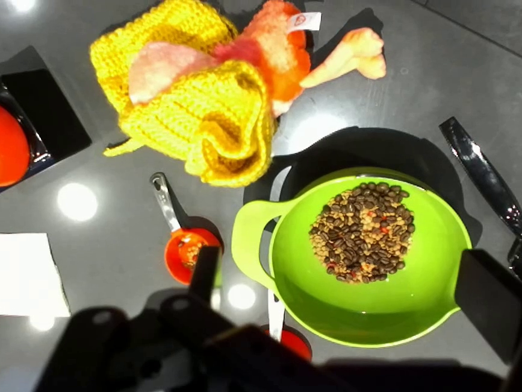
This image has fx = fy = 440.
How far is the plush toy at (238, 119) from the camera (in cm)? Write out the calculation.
Physical size ≈ 13.1 cm
Edges: (238, 34), (238, 186)
Size in the image = 186 − 34 = 152 px
Distance = focal length × physical size ÷ size in the image = 440 × 13.1 ÷ 152 = 37.9 cm
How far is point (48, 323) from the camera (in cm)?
63.8
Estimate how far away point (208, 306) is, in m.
0.116
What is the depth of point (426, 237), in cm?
46.5
